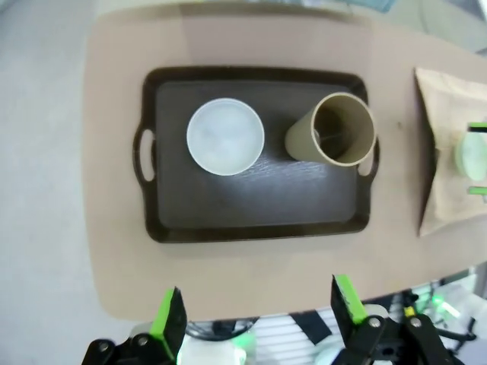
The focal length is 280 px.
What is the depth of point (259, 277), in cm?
49.1
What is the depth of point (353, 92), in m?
0.51
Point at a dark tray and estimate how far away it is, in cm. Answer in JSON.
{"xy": [284, 197], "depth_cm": 48.8}
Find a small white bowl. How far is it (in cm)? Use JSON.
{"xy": [225, 129], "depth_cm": 44.3}
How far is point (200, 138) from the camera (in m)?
0.43
